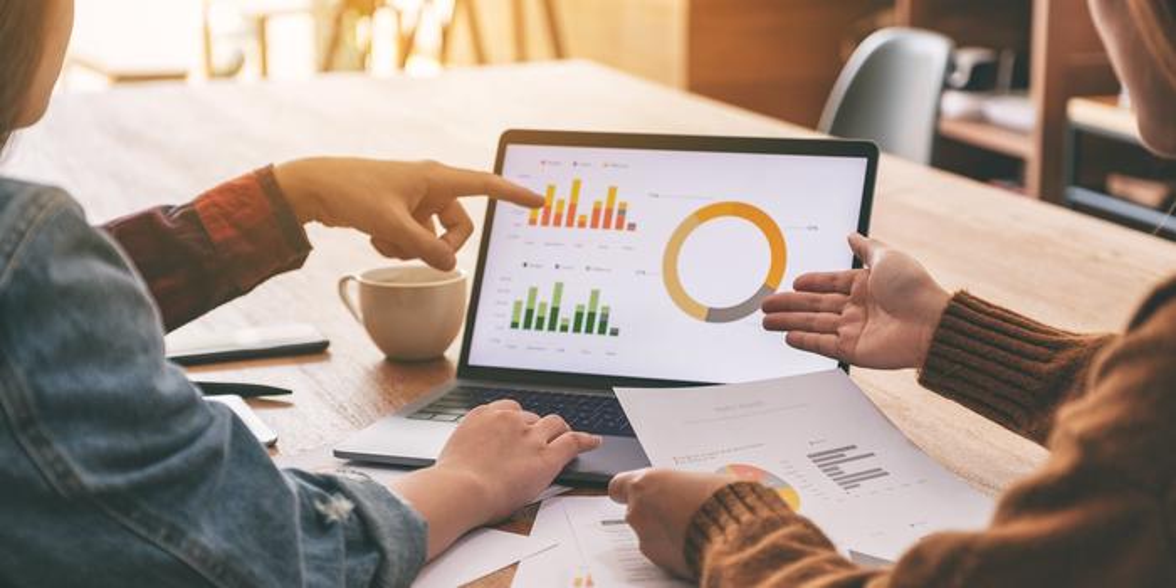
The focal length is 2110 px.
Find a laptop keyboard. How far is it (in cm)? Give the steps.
Position in the image: (536, 404)
Endpoints: (409, 415), (627, 419)
Apparent size = sqrt((627 - 409)^2 + (419 - 415)^2) = 218 px
True size ≈ 15.4 cm
Depth = focal length * true size / apparent size = 2110 * 15.4 / 218 = 149.1 cm
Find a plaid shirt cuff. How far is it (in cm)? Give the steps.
Position in the image: (252, 229)
Endpoints: (229, 182), (274, 274)
Apparent size = sqrt((274 - 229)^2 + (274 - 182)^2) = 102 px
True size ≈ 7.7 cm
Depth = focal length * true size / apparent size = 2110 * 7.7 / 102 = 159.3 cm
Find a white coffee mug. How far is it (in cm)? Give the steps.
Position in the image: (409, 309)
Endpoints: (340, 296), (462, 318)
Apparent size = sqrt((462 - 340)^2 + (318 - 296)^2) = 124 px
True size ≈ 9.5 cm
Depth = focal length * true size / apparent size = 2110 * 9.5 / 124 = 161.7 cm
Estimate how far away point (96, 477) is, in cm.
111.7
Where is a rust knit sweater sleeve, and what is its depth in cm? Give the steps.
Position in the image: (1007, 365)
Endpoints: (931, 343), (1084, 385)
Apparent size = sqrt((1084 - 931)^2 + (385 - 343)^2) = 159 px
True size ≈ 10.5 cm
Depth = focal length * true size / apparent size = 2110 * 10.5 / 159 = 139.3 cm
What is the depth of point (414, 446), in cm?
142.6
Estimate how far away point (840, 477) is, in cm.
134.3
